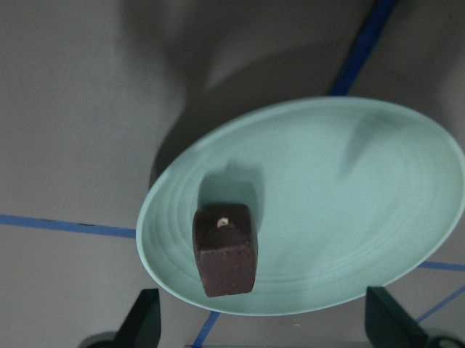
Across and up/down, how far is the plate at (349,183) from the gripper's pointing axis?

5.9 centimeters right / 4.7 centimeters up

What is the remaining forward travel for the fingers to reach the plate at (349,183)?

5.3 centimeters

